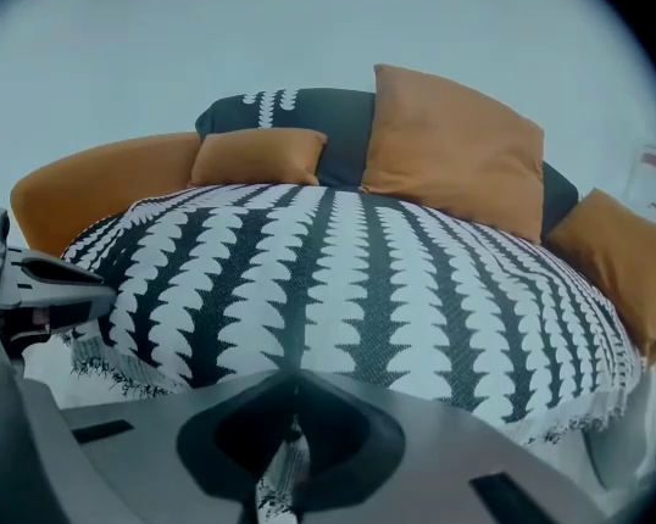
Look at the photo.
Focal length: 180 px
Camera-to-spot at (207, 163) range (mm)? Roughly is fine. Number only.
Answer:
401
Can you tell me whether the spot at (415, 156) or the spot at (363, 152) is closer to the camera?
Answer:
spot at (415, 156)
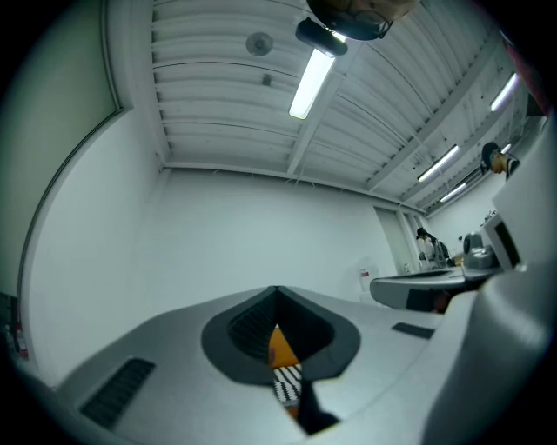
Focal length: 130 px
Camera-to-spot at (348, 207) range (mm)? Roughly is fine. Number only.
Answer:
2414
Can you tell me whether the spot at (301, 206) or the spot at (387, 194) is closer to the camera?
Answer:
spot at (301, 206)
